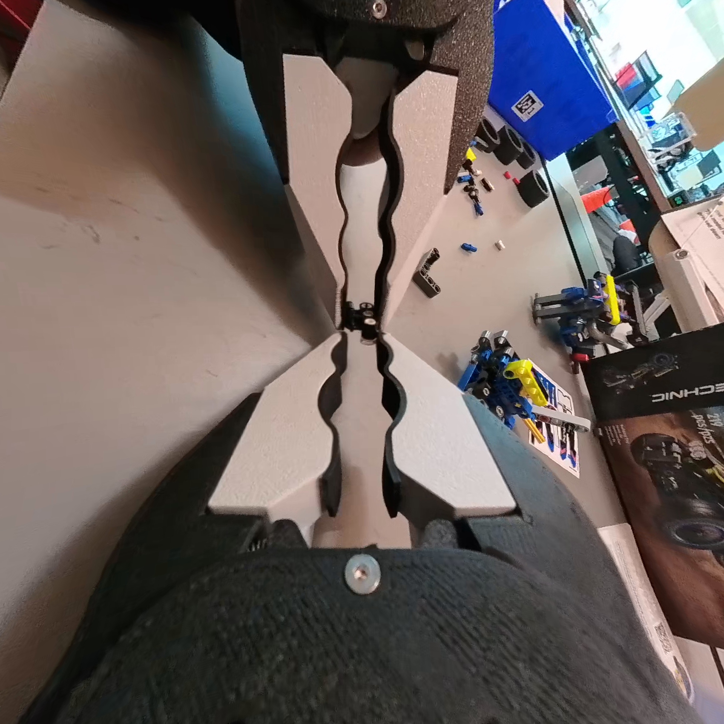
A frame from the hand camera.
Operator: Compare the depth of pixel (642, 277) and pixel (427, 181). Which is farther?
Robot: Pixel (642, 277)
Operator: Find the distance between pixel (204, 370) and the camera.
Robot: Around 4.9 in
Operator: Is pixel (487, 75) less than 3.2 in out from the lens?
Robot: Nope
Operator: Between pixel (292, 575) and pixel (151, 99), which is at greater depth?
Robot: Pixel (151, 99)
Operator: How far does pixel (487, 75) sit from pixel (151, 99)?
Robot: Around 6.1 in
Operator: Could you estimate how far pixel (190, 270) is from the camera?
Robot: Around 5.2 in
